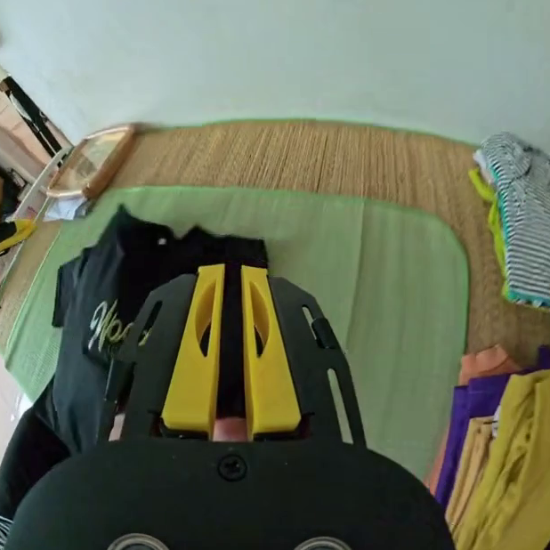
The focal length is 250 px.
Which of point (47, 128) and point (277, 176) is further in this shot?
point (47, 128)

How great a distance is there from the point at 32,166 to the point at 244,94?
2.19 meters

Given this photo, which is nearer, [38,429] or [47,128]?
[38,429]

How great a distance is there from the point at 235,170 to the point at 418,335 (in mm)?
568

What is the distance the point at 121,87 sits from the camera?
0.63 meters

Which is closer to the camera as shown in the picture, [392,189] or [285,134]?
[392,189]

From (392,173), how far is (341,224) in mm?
201

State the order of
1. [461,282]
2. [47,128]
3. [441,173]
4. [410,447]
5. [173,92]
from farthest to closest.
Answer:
1. [47,128]
2. [173,92]
3. [441,173]
4. [461,282]
5. [410,447]

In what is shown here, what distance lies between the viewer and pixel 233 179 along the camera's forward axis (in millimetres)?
616

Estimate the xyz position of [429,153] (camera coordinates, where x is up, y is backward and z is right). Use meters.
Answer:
(0.309, -0.549, 0.411)

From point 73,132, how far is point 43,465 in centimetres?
140.3

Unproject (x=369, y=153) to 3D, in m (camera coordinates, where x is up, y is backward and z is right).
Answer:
(0.302, -0.574, 0.247)

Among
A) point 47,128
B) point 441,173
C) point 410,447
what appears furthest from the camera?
point 47,128

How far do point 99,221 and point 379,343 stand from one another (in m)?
0.84

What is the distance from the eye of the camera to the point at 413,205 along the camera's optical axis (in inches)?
19.65

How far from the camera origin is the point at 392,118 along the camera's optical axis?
1.871 feet

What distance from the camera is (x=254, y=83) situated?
584 mm

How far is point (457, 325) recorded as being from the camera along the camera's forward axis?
1.272ft

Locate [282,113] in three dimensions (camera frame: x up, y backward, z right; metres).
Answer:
(0.481, -0.665, 0.037)

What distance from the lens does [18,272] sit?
0.68 metres

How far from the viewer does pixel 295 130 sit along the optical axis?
0.65 metres

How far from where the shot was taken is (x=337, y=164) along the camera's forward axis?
1.886 ft

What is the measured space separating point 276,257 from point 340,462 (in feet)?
1.51
